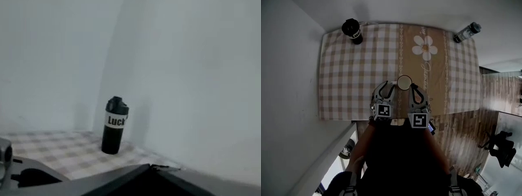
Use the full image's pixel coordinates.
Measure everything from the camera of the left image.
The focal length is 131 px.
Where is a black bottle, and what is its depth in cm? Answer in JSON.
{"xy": [117, 126], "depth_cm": 47.4}
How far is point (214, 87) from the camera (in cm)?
48.8
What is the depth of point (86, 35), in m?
0.641
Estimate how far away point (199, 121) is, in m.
0.499
